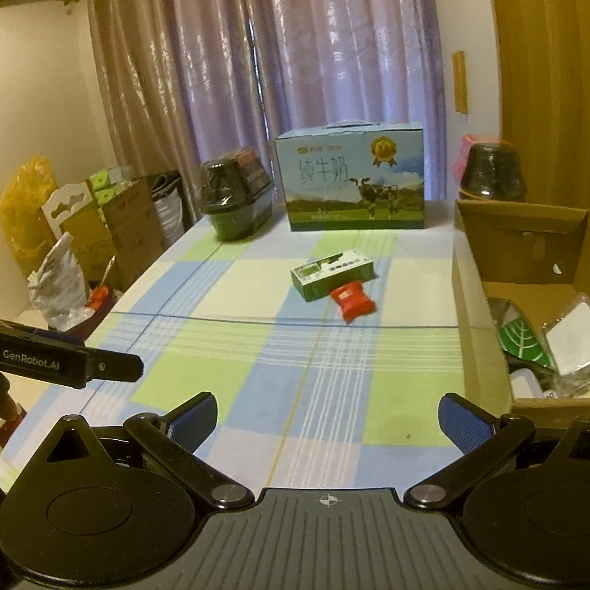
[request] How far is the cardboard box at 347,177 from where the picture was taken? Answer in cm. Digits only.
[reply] 59.5
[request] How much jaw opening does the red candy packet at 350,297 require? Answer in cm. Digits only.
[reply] 3.9
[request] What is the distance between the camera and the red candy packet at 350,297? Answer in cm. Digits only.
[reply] 45.8
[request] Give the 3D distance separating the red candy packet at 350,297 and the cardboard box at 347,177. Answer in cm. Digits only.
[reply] 26.9
